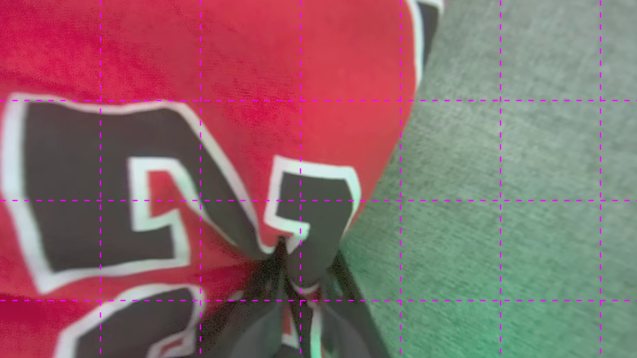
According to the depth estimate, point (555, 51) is 0.07m from the camera.
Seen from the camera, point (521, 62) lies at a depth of 0.07m.
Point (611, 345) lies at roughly 0.07m from the camera.
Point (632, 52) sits 0.07m from the camera.
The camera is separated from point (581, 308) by 0.07m.
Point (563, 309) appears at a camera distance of 0.07m.
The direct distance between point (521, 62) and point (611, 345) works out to 0.06m.
